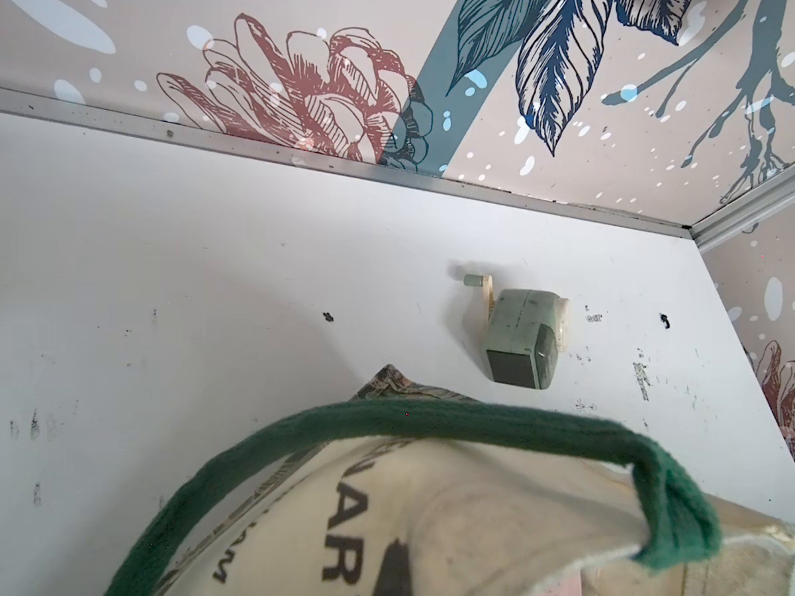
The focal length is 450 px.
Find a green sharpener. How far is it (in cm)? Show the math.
Position in the image: (525, 342)
Opposite edges: (502, 382), (519, 289)
Apparent span = sqrt((519 - 502)**2 + (382 - 289)**2) = 95 px
Real span ~ 8.3 cm
Distance from the camera = focal length * real span / apparent span = 450 * 8.3 / 95 = 39.3 cm
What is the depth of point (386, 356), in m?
0.393
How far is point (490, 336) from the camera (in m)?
0.391
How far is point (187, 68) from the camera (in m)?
0.370
